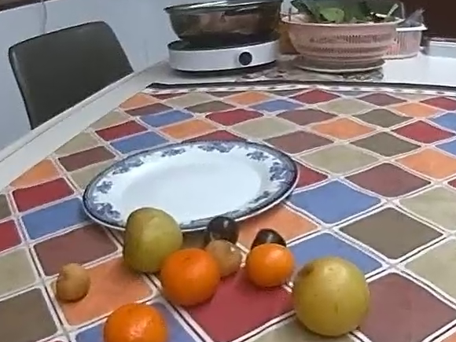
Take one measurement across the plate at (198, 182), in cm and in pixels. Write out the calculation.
Real span ≈ 21.8 cm
Opposite edges: (82, 199), (297, 172)
Span in pixels = √((297 - 82)² + (199 - 172)²) = 217 px
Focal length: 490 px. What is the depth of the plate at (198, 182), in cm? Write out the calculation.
Depth = focal length · real span / span in pixels = 490 · 21.8 / 217 = 49.2 cm
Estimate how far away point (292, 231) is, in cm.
41.0
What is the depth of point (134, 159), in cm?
55.2
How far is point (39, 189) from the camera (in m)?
0.532
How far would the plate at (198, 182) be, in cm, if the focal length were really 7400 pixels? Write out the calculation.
Depth = focal length · real span / span in pixels = 7400 · 21.8 / 217 = 743.4 cm
